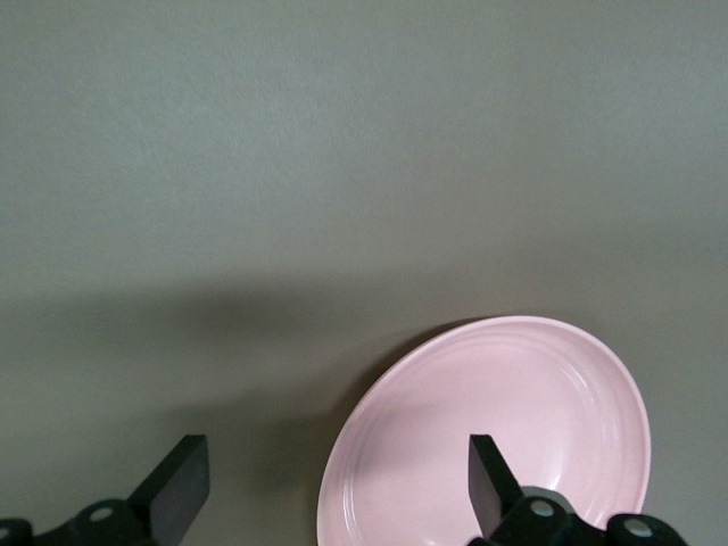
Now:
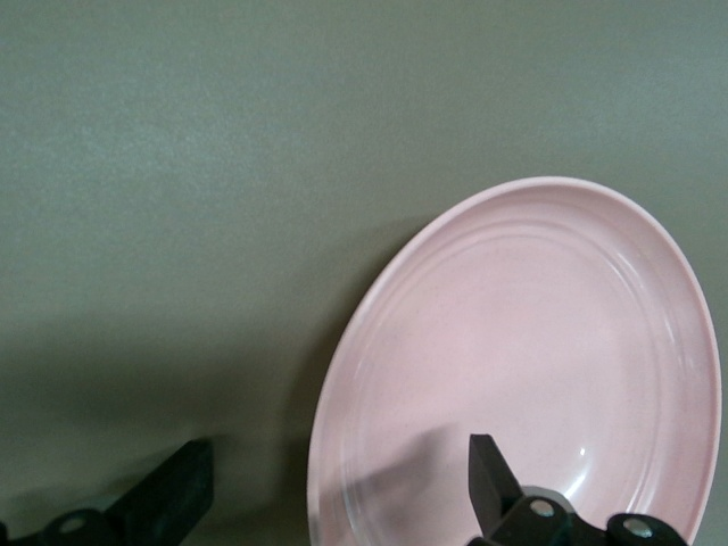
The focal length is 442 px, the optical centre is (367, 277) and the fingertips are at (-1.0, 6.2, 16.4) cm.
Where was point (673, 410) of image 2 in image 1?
[615, 454]
